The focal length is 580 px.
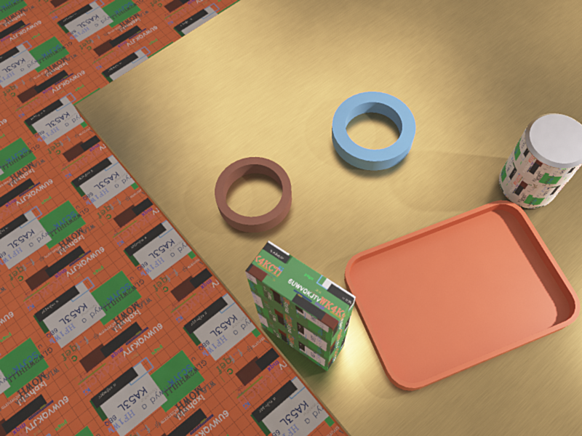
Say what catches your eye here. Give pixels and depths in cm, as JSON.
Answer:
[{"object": "box", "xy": [300, 304], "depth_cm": 50.3}, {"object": "tray", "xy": [458, 293], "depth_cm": 69.7}]

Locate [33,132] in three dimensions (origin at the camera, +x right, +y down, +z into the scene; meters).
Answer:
(-0.861, -0.285, 1.943)

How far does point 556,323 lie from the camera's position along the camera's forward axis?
0.679 meters

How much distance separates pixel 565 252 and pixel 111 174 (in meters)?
1.478

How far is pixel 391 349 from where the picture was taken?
2.204 ft

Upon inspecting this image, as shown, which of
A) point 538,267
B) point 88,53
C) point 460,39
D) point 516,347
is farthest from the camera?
point 88,53

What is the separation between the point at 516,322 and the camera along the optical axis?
0.680 m

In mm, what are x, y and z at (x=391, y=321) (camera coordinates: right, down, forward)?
(119, 122, 685)

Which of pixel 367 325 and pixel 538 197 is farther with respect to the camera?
pixel 538 197

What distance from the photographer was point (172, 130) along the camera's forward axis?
813 millimetres

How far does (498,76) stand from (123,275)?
1.244 metres

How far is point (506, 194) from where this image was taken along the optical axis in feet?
2.442

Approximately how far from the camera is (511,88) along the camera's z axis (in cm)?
82.5

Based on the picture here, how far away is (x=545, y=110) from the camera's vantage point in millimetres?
807

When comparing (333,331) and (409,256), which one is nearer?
(333,331)

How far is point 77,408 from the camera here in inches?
61.41

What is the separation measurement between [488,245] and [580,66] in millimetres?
326

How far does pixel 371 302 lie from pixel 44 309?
4.210 feet
